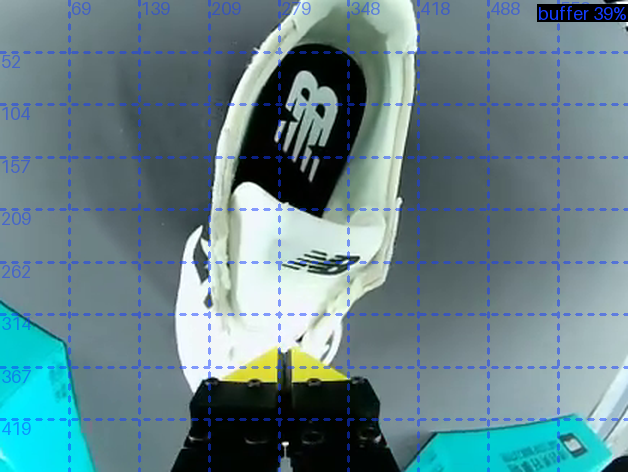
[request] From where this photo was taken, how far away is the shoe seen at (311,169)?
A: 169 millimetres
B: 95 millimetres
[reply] A
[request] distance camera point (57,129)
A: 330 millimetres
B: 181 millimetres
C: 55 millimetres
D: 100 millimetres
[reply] B
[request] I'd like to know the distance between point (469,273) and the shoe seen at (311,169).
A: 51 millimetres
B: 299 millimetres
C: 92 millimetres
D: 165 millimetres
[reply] D
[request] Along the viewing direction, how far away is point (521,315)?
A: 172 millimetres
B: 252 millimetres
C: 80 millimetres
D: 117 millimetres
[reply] B
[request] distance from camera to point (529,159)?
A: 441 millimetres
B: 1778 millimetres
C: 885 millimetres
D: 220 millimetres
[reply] D
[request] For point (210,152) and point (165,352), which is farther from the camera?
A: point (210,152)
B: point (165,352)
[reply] B
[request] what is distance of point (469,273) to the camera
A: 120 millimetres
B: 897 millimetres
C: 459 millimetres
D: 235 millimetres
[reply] D
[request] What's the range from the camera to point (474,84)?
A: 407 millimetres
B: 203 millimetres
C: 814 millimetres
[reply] B
